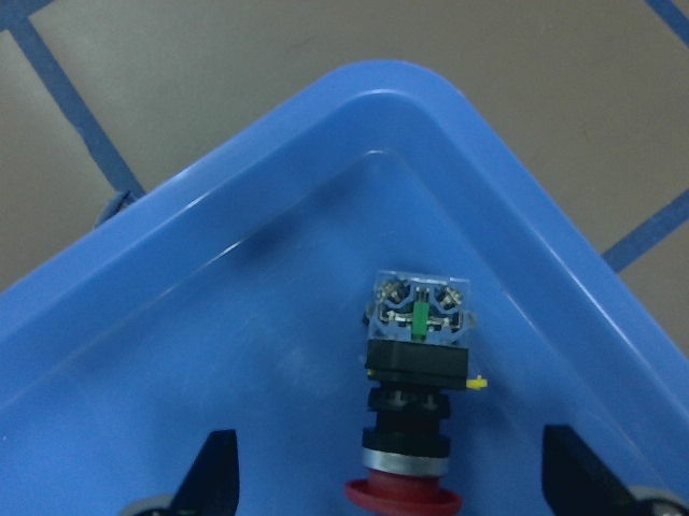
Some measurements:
Query: State whether the slightly blue tray at (205, 312) appears left or right of the gripper.
Result: left
Query: Determine the vertical component, in the gripper camera image, of the slightly blue tray at (205, 312)'s offset from the gripper's pointing line. (in m)
Result: up 0.034
Query: Along the approach vector, what's the offset from the TCP to the slightly blue tray at (205, 312) (m)? Leave out the unit.
Result: 0.032
